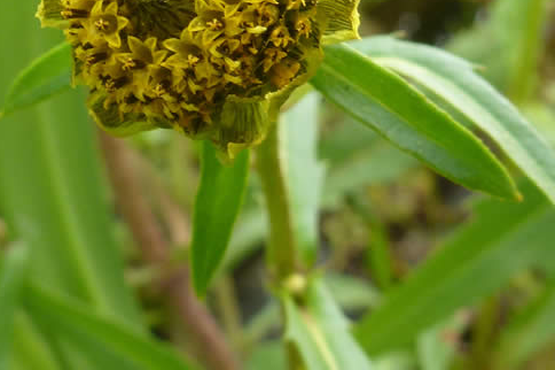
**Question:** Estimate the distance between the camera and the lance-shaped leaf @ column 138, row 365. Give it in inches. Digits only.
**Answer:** 4.0

